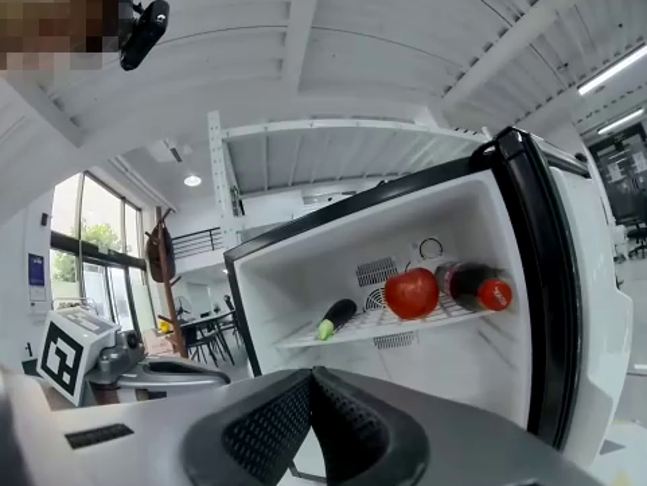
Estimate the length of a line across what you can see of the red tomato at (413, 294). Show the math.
Physical size ≈ 7.8 cm
Endpoints: (386, 305), (438, 285)
Size in pixels = √((438 - 386)² + (305 - 285)²) = 56 px
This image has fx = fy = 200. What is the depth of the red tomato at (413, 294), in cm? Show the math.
Depth = focal length × physical size / size in pixels = 200 × 7.8 / 56 = 27.9 cm
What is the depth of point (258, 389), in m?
0.08
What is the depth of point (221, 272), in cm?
586.3
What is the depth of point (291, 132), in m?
0.81
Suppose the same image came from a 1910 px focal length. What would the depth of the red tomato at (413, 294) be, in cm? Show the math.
Depth = focal length × physical size / size in pixels = 1910 × 7.8 / 56 = 266.0 cm
